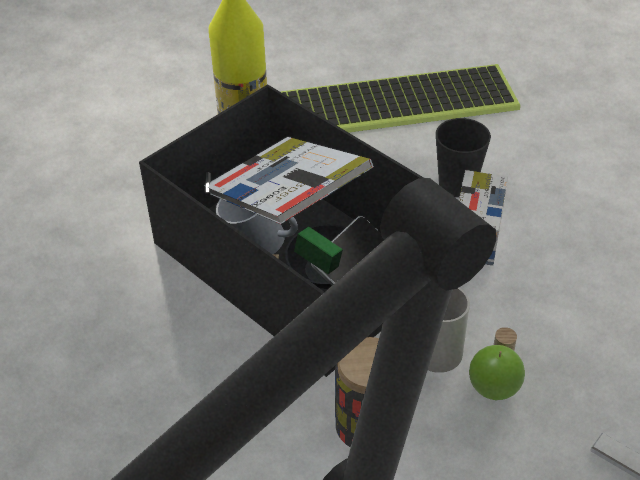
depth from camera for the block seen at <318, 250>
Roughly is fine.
4ft.

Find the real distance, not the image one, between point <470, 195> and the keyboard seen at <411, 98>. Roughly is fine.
1ft.

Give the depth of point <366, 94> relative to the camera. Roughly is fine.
6ft.

